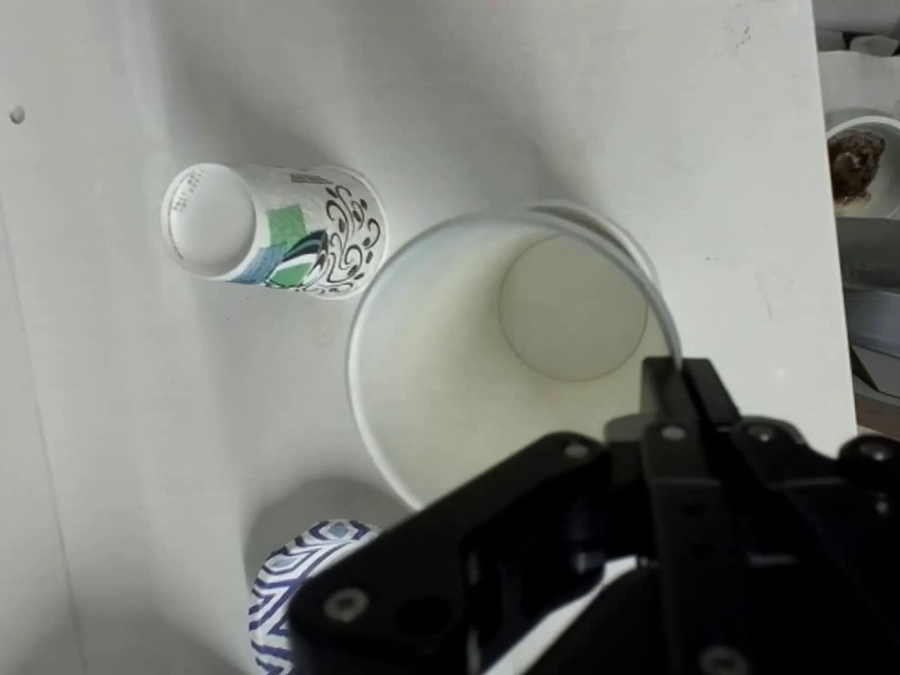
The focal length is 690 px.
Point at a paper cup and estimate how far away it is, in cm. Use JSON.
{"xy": [267, 226], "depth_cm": 35.3}
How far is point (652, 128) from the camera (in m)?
0.407
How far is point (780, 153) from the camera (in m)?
0.392
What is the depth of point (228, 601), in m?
0.513
